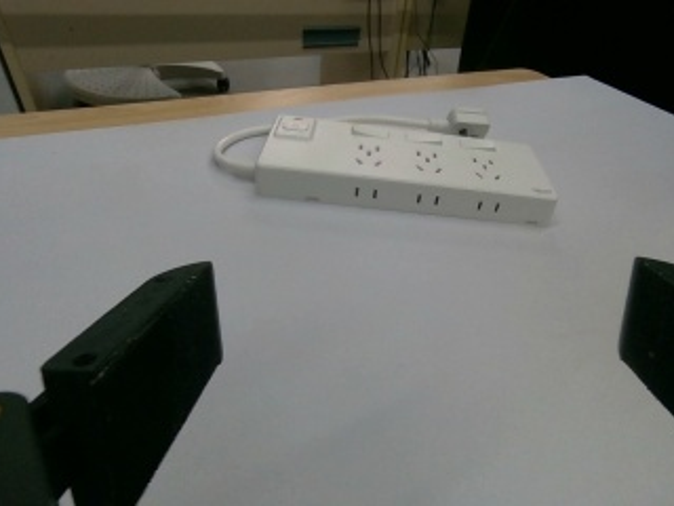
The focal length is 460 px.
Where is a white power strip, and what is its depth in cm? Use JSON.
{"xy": [409, 167], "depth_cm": 32.9}
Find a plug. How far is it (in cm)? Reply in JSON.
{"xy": [470, 119], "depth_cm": 39.5}
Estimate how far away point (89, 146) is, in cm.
34.9
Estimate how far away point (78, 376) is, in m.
0.059
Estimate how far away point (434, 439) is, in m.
0.195
